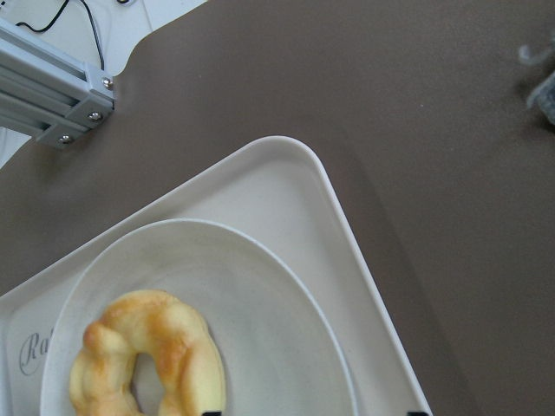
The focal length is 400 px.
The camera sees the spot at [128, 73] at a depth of 306 millimetres.
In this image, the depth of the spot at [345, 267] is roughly 203 millimetres.
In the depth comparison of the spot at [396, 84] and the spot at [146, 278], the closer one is the spot at [396, 84].
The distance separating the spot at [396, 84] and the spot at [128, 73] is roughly 204 millimetres.
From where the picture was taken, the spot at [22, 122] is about 283 millimetres away.
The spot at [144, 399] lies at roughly 237 millimetres from the camera.
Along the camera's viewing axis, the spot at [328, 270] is 207 millimetres out.
